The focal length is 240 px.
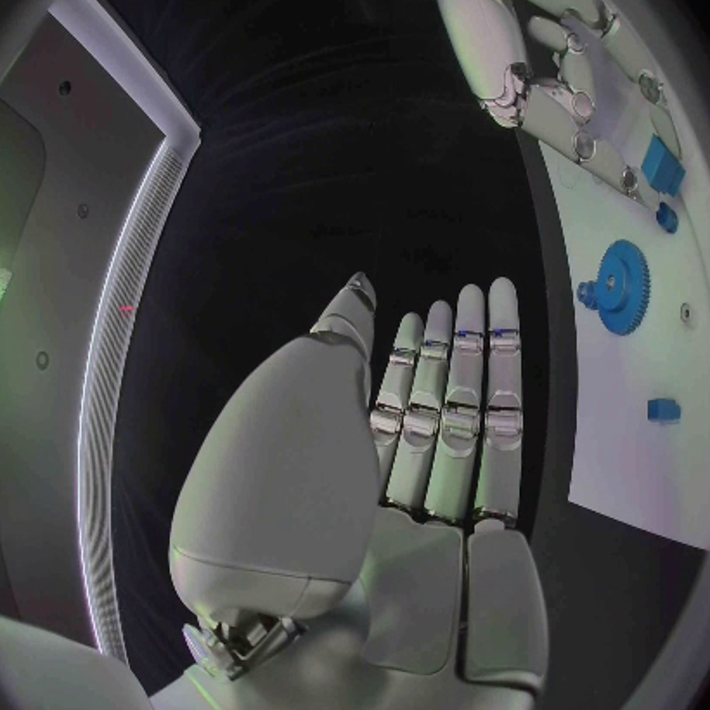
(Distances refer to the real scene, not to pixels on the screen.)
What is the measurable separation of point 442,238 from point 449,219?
0.202 ft

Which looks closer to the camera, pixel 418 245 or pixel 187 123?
pixel 418 245

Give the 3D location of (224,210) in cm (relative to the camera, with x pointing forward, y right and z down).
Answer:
(87.8, -56.7, -51.9)

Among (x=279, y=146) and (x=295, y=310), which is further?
(x=279, y=146)

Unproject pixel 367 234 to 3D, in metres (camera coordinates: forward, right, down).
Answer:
(0.675, 0.041, -0.286)

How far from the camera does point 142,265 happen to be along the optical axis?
3.017 feet

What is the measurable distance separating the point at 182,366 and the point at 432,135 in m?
1.150

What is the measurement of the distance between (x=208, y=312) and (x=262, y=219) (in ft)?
1.131

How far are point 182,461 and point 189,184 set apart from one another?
4.054 ft

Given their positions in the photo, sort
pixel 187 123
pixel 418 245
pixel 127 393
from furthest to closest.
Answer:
pixel 187 123
pixel 127 393
pixel 418 245

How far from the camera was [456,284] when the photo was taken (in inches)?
22.87

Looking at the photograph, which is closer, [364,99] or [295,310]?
[295,310]

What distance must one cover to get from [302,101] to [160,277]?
3.360ft

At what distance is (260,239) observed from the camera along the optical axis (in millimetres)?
776

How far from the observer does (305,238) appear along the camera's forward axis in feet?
2.383

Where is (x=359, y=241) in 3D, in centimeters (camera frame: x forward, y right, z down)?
(67.6, 1.5, -26.9)

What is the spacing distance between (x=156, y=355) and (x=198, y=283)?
323 mm

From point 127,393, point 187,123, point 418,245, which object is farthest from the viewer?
point 187,123

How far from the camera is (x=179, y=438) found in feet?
2.248

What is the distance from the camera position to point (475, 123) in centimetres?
68.1

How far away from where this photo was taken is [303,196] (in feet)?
2.531

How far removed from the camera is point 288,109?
0.955 m

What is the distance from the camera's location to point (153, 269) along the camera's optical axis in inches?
37.55
